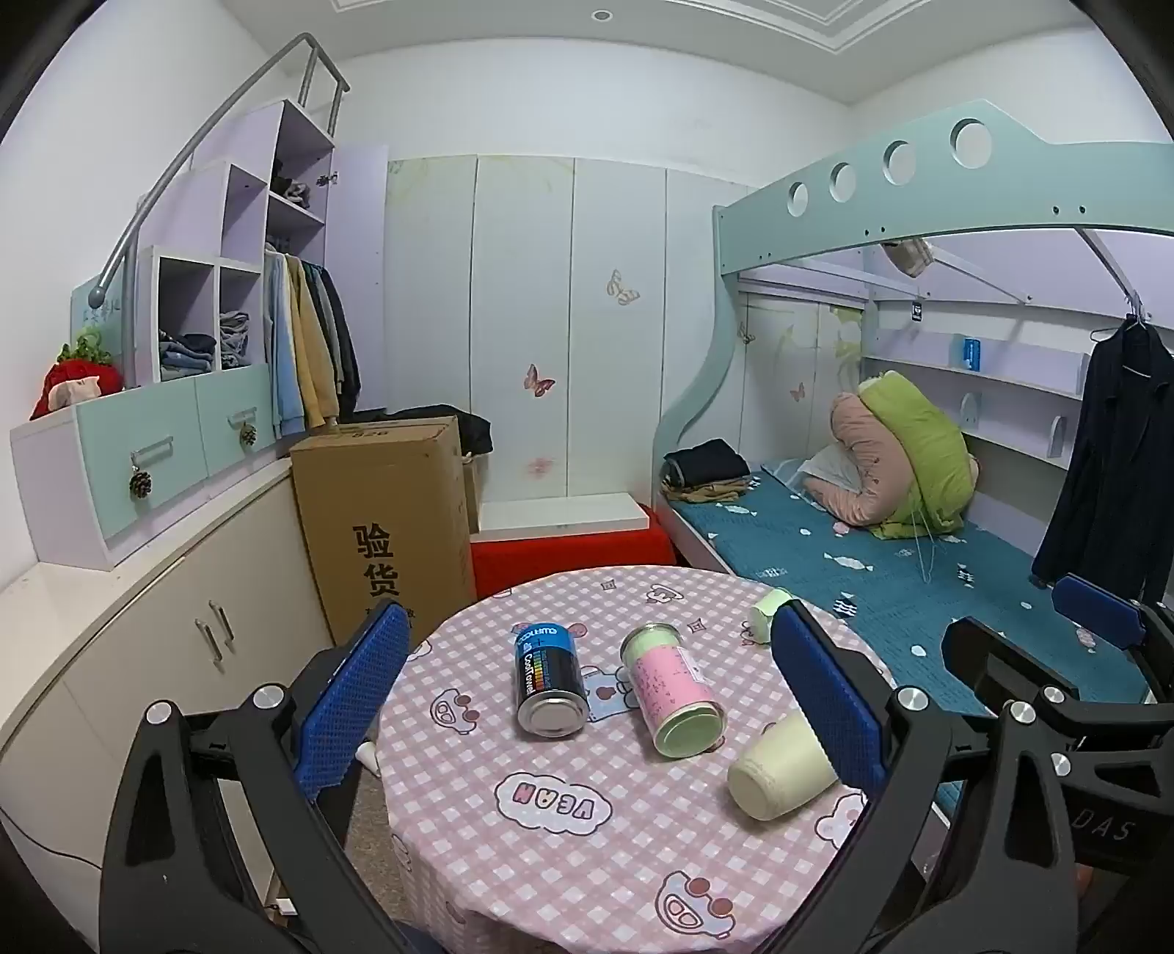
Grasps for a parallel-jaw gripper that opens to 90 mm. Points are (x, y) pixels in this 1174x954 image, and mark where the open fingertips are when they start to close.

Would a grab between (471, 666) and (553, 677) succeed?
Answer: No

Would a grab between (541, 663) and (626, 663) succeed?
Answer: No

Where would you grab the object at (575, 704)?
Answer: [[506, 681], [590, 674]]

